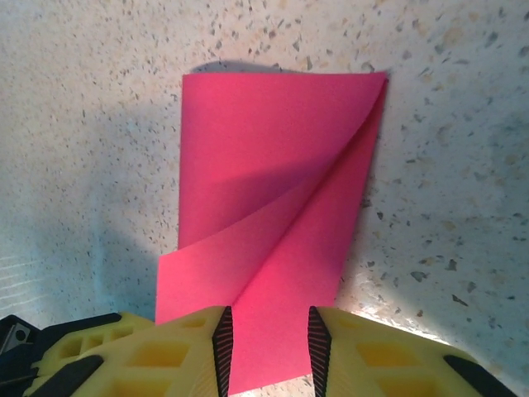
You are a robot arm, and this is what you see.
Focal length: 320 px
How far above or below the gripper's pointing line does the paper at column 273, row 165 sit in the in-hand camera? Roughly is fine.
Up 0.03 m
tcp to the paper at column 273, row 165 along the approach axis, how far
Roughly is fine.
About 0.05 m
